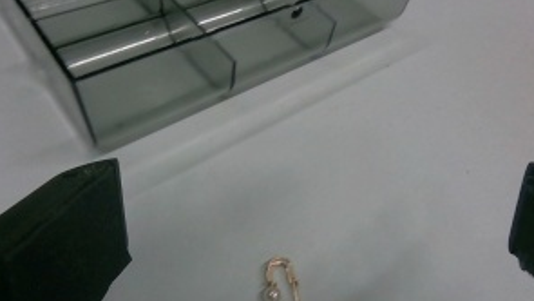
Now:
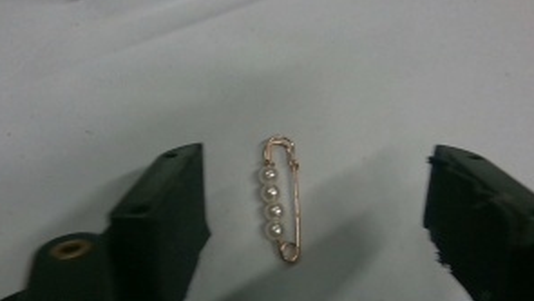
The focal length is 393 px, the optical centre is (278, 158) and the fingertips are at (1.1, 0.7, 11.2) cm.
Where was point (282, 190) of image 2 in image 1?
out of view
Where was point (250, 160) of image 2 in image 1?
[254, 283]
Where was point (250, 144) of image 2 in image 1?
[252, 267]
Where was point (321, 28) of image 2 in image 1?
[303, 154]
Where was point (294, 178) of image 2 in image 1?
[295, 294]
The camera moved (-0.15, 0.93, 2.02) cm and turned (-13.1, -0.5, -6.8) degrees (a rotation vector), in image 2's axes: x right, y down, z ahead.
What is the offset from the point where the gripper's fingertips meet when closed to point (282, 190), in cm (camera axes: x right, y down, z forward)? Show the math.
In image 1: out of view, so can't triangulate
Depth by eye ≈ 11.8 cm
Right of the camera = (x − centre x) × depth ÷ focal length = (282 − 278) × 11.8 ÷ 393 = 0.1 cm
Down from the camera = (y − centre y) × depth ÷ focal length = (190 − 158) × 11.8 ÷ 393 = 1.0 cm
From the fingertips = (right, down, depth) − fingertips = (0.1, 1.0, 11.8) − (1.1, 0.7, 11.2) = (-1.0, 0.3, 0.6) cm
Between the fingers? yes
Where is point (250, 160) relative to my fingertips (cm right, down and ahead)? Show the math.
In image 1: (254, 283)
Lens distortion: small
Without the rotation = (254, 283) rotated by (13.1, 0.5, 6.8) degrees = (250, 186)
Shift in y = 186 − 160 = 26 px
Pixels from centre = 186 − 158 = 28 px
Depth = (focal length × move down − pixels from centre × move ahead) ÷ shift = (393 × 0.93 − 28 × 2.02) ÷ 26 = (365.49 − 56.56) ÷ 26 = 308.93 ÷ 26 = 11.9 cm
Right of the camera = (x − centre x) × depth ÷ focal length = (250 − 278) × 11.9 ÷ 393 = -0.8 cm
Down from the camera = (y − centre y) × depth ÷ focal length = (160 − 158) × 11.9 ÷ 393 = 0.1 cm
From the fingertips = (right, down, depth) − fingertips = (-0.8, 0.1, 11.9) − (1.1, 0.7, 11.2) = (-1.9, -0.6, 0.7) cm
Between the fingers? maybe
